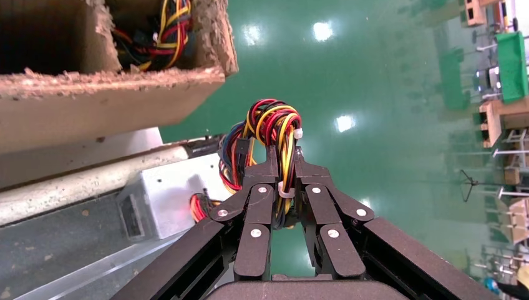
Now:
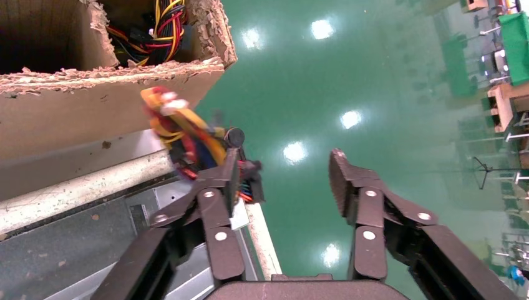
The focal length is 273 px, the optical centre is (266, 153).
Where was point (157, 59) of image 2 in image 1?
[159, 62]
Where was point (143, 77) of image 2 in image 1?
[145, 84]
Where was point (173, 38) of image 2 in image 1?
[176, 45]
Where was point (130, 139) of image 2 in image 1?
[124, 134]
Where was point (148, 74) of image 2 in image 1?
[149, 82]
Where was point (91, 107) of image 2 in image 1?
[90, 109]
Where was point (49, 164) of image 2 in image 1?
[41, 155]
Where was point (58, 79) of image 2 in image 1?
[61, 83]
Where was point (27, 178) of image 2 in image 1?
[18, 168]
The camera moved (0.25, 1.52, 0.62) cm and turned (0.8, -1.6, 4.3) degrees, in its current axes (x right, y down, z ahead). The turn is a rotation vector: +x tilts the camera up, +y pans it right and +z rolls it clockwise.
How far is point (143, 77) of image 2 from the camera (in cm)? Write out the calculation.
In image 1: (145, 84)
Lens distortion: small
Without the rotation = (145, 84) rotated by (-0.8, 1.6, -4.3) degrees = (150, 98)
Parallax in y = 98 - 77 = 21 px
Pixels from centre = 98 - 153 = -55 px
Depth = (focal length × move down - pixels from centre × move ahead) / parallax = (273 × 1.52 - (-55) × 0.62) / 21 = (414.96 - (-34.1)) / 21 = 449.06 / 21 = 21.4 cm
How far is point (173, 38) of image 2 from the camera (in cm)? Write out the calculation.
In image 1: (176, 45)
Lens distortion: small
Without the rotation = (176, 45) rotated by (-0.8, 1.6, -4.3) degrees = (177, 57)
Parallax in y = 57 - 38 = 19 px
Pixels from centre = 57 - 153 = -96 px
Depth = (focal length × move down - pixels from centre × move ahead) / parallax = (273 × 1.52 - (-96) × 0.62) / 19 = (414.96 - (-59.52)) / 19 = 474.48 / 19 = 25.0 cm
